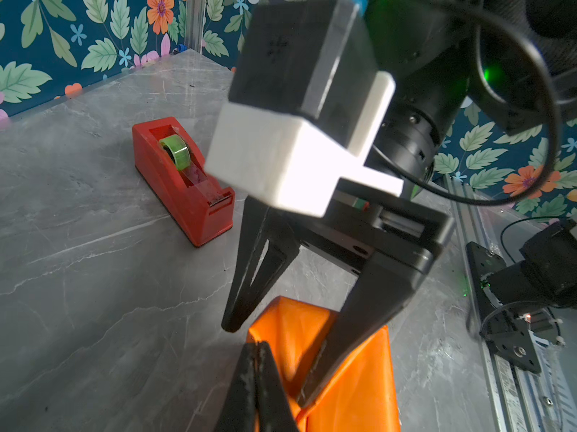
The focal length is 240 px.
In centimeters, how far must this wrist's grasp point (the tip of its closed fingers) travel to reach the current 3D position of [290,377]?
3.8

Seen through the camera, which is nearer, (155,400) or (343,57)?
(343,57)

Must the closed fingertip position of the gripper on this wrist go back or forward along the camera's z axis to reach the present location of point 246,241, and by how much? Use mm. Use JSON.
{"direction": "forward", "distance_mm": 54}

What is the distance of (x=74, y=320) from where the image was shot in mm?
200

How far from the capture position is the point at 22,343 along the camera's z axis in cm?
17.6

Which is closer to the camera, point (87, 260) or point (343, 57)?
point (343, 57)

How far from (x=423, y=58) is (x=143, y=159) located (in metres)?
0.296

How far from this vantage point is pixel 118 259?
0.245 m

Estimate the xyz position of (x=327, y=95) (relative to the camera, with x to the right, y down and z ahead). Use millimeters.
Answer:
(10, -31, 70)

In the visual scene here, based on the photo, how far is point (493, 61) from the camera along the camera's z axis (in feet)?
0.464

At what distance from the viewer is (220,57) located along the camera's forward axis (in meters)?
0.644

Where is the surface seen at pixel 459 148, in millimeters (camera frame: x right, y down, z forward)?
(408, -151, 644)

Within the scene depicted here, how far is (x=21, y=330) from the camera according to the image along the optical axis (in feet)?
0.592

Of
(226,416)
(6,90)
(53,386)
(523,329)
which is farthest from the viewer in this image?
(523,329)

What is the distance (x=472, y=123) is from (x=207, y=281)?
0.659 metres

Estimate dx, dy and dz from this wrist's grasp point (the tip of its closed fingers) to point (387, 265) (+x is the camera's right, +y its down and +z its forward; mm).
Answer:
(56, -31, 20)

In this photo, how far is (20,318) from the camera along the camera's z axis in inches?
7.25

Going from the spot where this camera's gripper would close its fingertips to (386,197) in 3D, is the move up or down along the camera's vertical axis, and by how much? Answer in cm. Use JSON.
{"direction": "up", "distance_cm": 6.0}

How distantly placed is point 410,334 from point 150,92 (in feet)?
1.862

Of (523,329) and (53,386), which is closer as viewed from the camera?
(53,386)

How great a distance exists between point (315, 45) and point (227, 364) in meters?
0.256

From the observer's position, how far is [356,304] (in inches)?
4.57

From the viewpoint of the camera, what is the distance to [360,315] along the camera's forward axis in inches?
4.52

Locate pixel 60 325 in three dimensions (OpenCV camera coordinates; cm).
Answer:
(-20.8, 9.4, 19.4)

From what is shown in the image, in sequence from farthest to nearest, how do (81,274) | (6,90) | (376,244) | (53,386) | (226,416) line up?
(6,90), (81,274), (53,386), (376,244), (226,416)

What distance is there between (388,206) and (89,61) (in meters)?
0.541

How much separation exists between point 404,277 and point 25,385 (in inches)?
11.13
